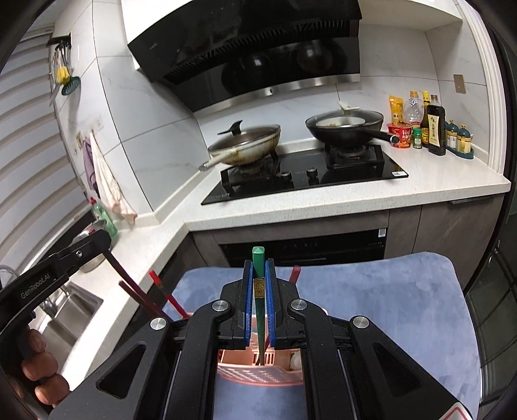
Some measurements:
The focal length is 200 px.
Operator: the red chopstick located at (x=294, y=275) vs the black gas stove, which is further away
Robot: Of the red chopstick located at (x=294, y=275) and the black gas stove, the one sitting further away is the black gas stove.
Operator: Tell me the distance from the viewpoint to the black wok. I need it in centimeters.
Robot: The depth of the black wok is 56.8 centimeters.
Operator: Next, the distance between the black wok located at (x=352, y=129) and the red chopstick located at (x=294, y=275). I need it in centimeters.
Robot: The real-world distance between the black wok located at (x=352, y=129) and the red chopstick located at (x=294, y=275) is approximately 58.3 centimeters.
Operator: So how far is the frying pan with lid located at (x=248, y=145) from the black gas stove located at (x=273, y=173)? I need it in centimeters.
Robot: Between the frying pan with lid located at (x=248, y=145) and the black gas stove located at (x=273, y=173), the distance is 16.1 centimeters.
